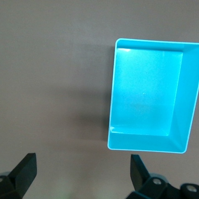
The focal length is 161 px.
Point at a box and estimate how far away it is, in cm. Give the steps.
Pixel: (193, 99)
Opposite edges: (111, 93), (196, 99)
Size in the image = √((196 − 111)² + (99 − 93)²) = 85 px
True size ≈ 25.5 cm
Depth = focal length × true size ÷ size in the image = 161 × 25.5 ÷ 85 = 48.3 cm
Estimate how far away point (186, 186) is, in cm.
9.8
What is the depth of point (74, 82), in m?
0.547
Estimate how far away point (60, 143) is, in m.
0.597
